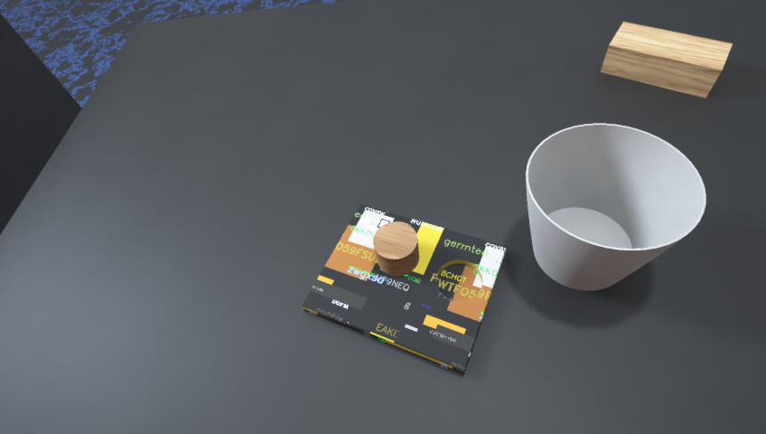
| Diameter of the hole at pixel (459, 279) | 2.9 centimetres |
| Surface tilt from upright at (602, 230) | 90° |
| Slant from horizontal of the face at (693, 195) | 81° |
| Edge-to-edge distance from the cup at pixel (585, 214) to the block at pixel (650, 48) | 14.7 centimetres |
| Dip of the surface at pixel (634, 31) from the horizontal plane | 0° |
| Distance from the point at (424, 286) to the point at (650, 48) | 27.6 centimetres |
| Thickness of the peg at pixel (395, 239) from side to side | 2.8 centimetres |
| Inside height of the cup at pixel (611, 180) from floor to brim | 6.3 centimetres |
